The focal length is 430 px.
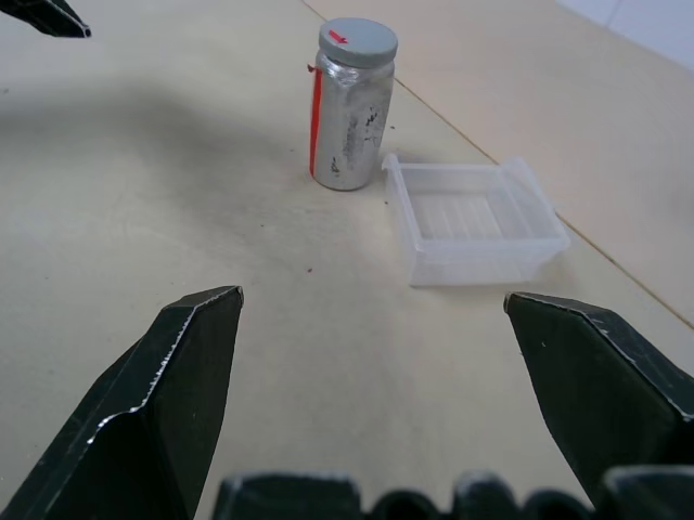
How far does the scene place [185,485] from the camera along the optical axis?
6.7 cm

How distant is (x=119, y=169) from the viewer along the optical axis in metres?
0.315

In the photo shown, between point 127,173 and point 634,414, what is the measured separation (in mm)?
332

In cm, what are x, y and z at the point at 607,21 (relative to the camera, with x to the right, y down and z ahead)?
(38.9, -35.0, 62.2)

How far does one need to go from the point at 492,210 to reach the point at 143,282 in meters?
0.250

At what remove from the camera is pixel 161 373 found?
0.062m

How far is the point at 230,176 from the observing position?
0.325 metres

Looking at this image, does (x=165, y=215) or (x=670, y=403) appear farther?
(x=165, y=215)

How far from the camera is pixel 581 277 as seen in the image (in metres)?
0.290

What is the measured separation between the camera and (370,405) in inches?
8.69

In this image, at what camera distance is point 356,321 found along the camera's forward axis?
255mm

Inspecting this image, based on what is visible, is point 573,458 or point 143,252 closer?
point 573,458

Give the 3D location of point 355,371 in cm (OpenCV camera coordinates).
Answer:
(0.7, 6.0, 23.3)

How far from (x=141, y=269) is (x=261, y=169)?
122 millimetres

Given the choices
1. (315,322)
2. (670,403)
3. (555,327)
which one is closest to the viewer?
(670,403)

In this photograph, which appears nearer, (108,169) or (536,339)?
(536,339)

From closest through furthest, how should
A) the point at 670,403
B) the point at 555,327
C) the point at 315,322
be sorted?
1. the point at 670,403
2. the point at 555,327
3. the point at 315,322

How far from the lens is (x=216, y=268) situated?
26.8cm

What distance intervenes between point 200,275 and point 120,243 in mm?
59

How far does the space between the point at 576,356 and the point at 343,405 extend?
160 millimetres

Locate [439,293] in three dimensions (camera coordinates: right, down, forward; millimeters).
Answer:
(62, 21, 274)

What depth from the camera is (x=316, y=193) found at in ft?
1.068

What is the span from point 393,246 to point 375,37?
135 millimetres
